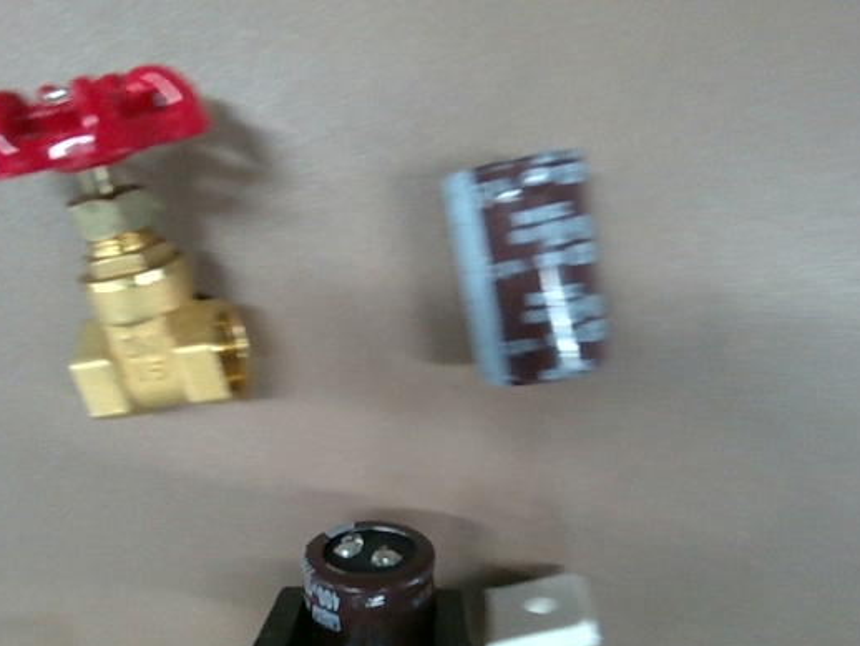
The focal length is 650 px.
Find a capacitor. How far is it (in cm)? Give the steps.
Location: (522, 223)
Edge pixels: (511, 160), (552, 381)
Size in pixels = √((552 − 511)² + (381 − 160)²) = 225 px
Actual size ≈ 4.6 cm
Distance = focal length × actual size ÷ size in pixels = 650 × 4.6 ÷ 225 = 13.3 cm
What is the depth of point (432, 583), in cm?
15.1
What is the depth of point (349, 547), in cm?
15.5
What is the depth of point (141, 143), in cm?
11.7
